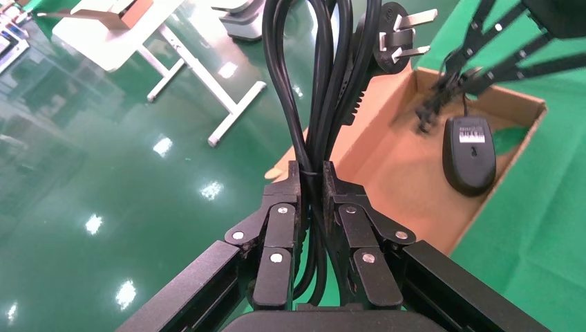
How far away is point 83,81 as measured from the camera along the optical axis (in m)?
3.054

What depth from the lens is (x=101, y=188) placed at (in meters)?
2.056

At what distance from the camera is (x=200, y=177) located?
1753mm

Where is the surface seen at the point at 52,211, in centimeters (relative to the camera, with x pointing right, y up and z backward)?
(-170.3, -29.8, -209.9)

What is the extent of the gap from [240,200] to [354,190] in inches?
57.60

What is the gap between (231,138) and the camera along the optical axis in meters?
1.799

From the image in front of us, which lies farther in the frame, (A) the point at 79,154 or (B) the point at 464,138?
(A) the point at 79,154

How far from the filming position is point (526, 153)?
0.389 metres

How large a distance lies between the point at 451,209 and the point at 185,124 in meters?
1.960

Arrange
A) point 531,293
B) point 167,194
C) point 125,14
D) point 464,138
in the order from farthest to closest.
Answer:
point 167,194 → point 125,14 → point 464,138 → point 531,293

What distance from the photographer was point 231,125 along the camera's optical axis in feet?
6.081

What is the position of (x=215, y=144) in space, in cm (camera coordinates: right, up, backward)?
(-47.3, 15.1, -182.9)

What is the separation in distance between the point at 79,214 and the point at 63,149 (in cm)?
86.6

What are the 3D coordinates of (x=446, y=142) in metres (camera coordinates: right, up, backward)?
(0.211, 0.038, -0.414)

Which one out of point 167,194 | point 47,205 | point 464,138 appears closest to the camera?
point 464,138

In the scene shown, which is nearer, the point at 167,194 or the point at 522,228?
the point at 522,228

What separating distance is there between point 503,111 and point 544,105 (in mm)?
50

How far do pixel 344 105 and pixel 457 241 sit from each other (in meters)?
0.307

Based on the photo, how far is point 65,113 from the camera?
9.348 feet

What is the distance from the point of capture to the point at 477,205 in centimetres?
38.6

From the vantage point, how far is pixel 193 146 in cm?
190.9

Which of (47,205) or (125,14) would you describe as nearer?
(125,14)

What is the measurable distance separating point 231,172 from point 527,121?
1.445 metres
